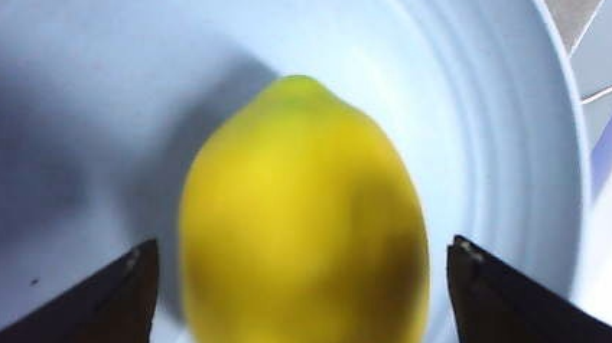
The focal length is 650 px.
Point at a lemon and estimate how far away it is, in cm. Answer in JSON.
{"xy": [302, 248], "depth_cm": 13.4}
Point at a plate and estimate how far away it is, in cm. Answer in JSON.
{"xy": [7, 69], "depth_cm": 18.9}
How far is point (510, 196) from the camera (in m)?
0.21
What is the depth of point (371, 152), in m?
0.15
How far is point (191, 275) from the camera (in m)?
0.15
